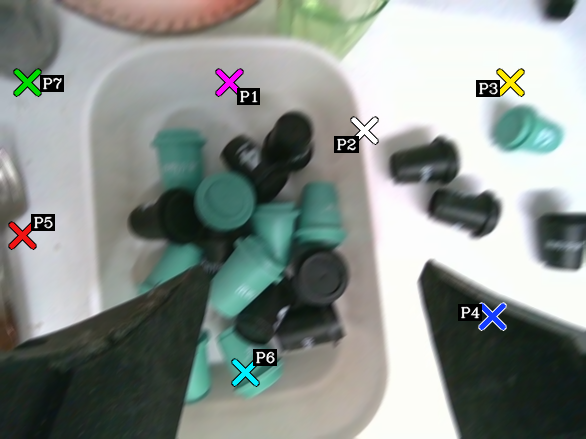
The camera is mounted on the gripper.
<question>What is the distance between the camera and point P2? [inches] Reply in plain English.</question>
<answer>Point P2 sits about 8.4in away.</answer>
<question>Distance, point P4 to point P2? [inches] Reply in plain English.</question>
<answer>Close to 5.8in.</answer>
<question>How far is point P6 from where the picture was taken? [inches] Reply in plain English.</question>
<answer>Somewhere near 8.8in.</answer>
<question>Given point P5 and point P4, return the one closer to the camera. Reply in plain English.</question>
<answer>I'd say point P4.</answer>
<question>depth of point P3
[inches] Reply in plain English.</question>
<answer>11.9in or so.</answer>
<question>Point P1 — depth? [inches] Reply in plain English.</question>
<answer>About 9.6in.</answer>
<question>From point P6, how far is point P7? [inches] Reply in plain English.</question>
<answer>Roughly 9.9in.</answer>
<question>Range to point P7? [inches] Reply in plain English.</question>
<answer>Maybe 9.9in.</answer>
